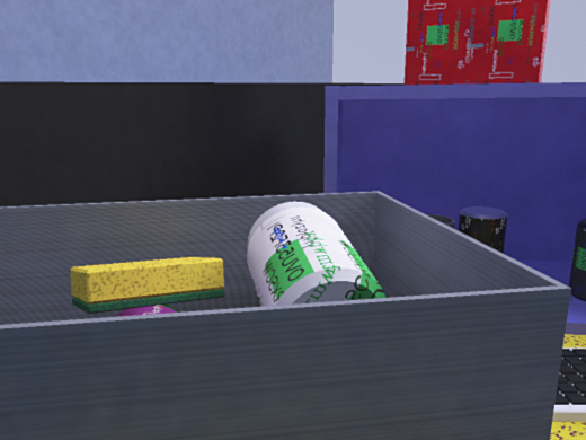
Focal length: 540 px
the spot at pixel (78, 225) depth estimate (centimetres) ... 46
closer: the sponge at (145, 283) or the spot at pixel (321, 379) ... spot at pixel (321, 379)
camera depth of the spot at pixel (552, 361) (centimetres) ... 27
